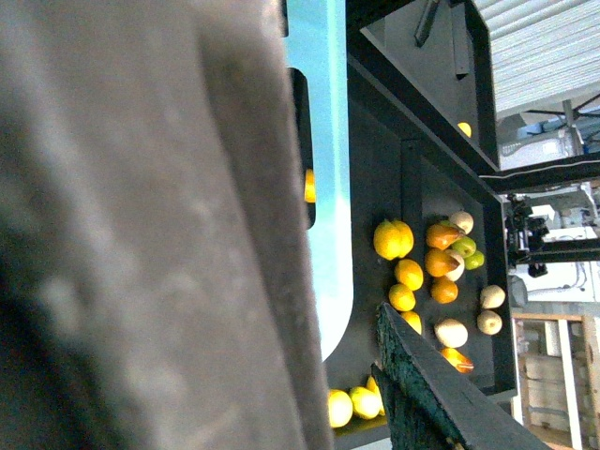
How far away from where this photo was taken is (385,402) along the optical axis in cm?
8.7

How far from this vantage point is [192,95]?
55 millimetres

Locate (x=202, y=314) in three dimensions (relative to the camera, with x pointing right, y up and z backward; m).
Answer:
(-0.015, -0.013, -0.058)

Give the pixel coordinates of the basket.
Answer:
[319, 141]

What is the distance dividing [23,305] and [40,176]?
1.7 cm

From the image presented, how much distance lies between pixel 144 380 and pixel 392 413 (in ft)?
0.189

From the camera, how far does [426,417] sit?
70 mm

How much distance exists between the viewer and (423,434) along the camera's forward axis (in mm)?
71

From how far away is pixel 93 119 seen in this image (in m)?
0.049

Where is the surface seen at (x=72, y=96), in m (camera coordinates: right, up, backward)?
(-0.029, 0.017, -0.047)

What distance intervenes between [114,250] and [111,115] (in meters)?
0.018

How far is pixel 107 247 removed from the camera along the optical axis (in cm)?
4.9

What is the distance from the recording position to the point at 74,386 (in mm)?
51

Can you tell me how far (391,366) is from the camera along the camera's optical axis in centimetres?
8.3
